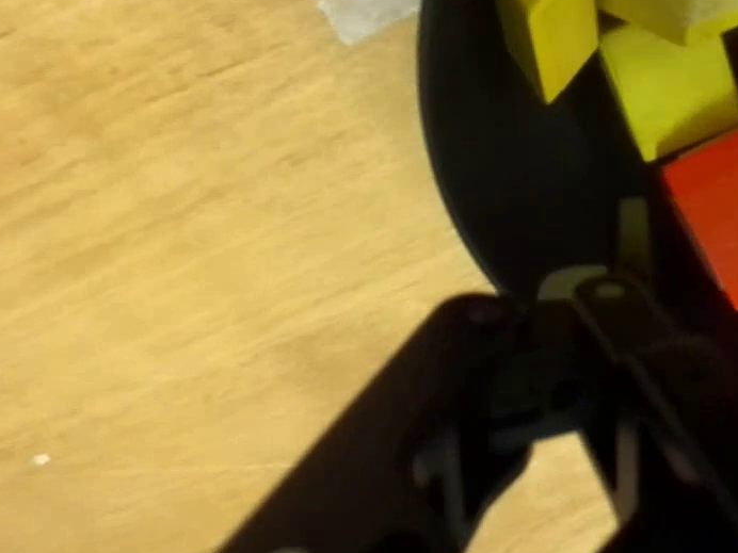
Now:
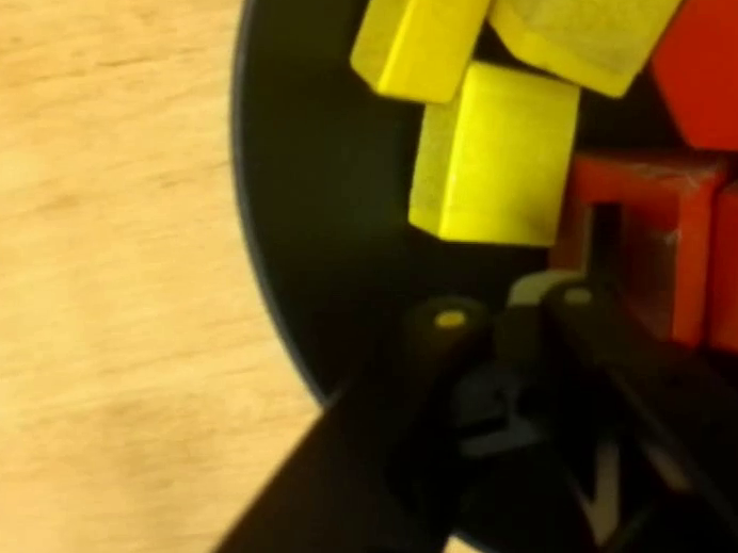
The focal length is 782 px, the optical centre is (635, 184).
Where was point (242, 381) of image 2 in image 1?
[407, 295]
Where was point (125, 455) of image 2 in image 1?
[330, 364]
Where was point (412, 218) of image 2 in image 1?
moved
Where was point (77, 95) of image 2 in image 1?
[188, 106]
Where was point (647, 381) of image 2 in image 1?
on the gripper
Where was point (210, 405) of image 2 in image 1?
[387, 316]
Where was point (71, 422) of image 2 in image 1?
[279, 351]
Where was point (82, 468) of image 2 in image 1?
[299, 379]
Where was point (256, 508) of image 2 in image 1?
on the gripper
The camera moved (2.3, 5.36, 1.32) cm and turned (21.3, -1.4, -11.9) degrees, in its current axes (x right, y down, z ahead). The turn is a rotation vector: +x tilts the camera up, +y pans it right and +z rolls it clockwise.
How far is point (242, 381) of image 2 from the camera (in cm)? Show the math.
Match in image 1: (407, 295)
Lens distortion: small
With the camera's turn undone = (407, 295) rotated by (-21.3, 1.4, 11.9) degrees = (349, 562)
Disparity in y = 562 - 381 = 181 px
Pixels from centre = 562 - 184 = 378 px
Depth = (focal length * move down - pixels from centre * move ahead) / disparity = (782 * 5.36 - 378 * 1.32) / 181 = (4191.52 - 498.96) / 181 = 3692.56 / 181 = 20.4 cm
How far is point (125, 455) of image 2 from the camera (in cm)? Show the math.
Match in image 1: (330, 364)
Lens distortion: small
With the camera's turn undone = (330, 364) rotated by (-21.3, 1.4, 11.9) degrees = (238, 628)
Disparity in y = 628 - 455 = 173 px
Pixels from centre = 628 - 184 = 444 px
Depth = (focal length * move down - pixels from centre * move ahead) / disparity = (782 * 5.36 - 444 * 1.32) / 173 = (4191.52 - 586.08) / 173 = 3605.44 / 173 = 20.8 cm
